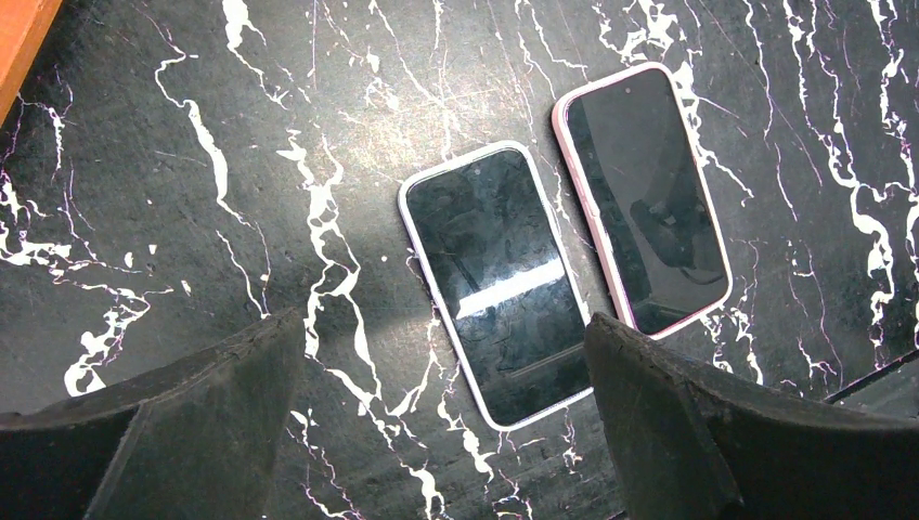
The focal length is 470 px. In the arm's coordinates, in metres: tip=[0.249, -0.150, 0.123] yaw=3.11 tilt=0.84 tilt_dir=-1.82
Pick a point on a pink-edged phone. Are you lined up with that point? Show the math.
Pink-edged phone: at (617, 118)
Going straight down, the gripper lands at: (401, 284)
Error right in the image ≈ 0.118 m
Error up in the image ≈ 0.091 m
Image right, in the arm's axes = (cos(yaw), sin(yaw)) = (cos(3.11), sin(3.11)) = (-1.000, 0.032)
Image up, in the arm's axes = (-sin(yaw), cos(yaw)) = (-0.032, -1.000)
Move = error right × image right + error up × image up = 0.118 × (-1.000, 0.032) + 0.091 × (-0.032, -1.000) = (-0.121, -0.087) m
New position = tip + move = (0.249, -0.150) + (-0.121, -0.087) = (0.128, -0.237) m
Distance to move = √((-0.121)² + (-0.087)²) = 0.149 m
Lined up (within 0.02 m)? 0.149 ≥ 0.02, so no
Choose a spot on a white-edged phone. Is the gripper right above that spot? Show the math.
White-edged phone: at (474, 205)
Going straight down, the gripper lands at: (401, 284)
Error right in the image ≈ 0.037 m
Error up in the image ≈ 0.042 m
Image right, in the arm's axes = (cos(yaw), sin(yaw)) = (cos(3.11), sin(3.11)) = (-1.000, 0.032)
Image up, in the arm's axes = (-sin(yaw), cos(yaw)) = (-0.032, -1.000)
Move = error right × image right + error up × image up = 0.037 × (-1.000, 0.032) + 0.042 × (-0.032, -1.000) = (-0.038, -0.041) m
New position = tip + move = (0.249, -0.150) + (-0.038, -0.041) = (0.211, -0.191) m
Distance to move = √((-0.038)² + (-0.041)²) = 0.056 m
Lined up (within 0.02 m)? 0.056 ≥ 0.02, so no
